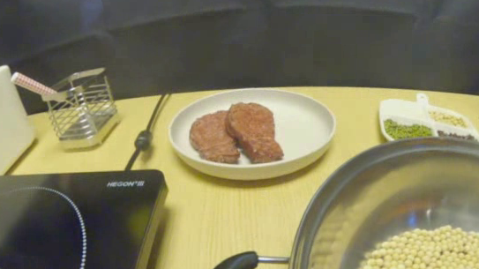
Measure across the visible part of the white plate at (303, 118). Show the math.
Real size ≈ 20.8 cm
Opposite edges: (169, 134), (333, 134)
Size in the image = 333 − 169 = 164 px
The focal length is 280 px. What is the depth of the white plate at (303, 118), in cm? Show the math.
Depth = focal length × real size / size in the image = 280 × 20.8 / 164 = 35.5 cm
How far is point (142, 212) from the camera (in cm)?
19.1
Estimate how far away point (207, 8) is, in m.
0.42
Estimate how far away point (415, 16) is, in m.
0.43
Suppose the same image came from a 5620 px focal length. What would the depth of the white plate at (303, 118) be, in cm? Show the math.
Depth = focal length × real size / size in the image = 5620 × 20.8 / 164 = 712.8 cm
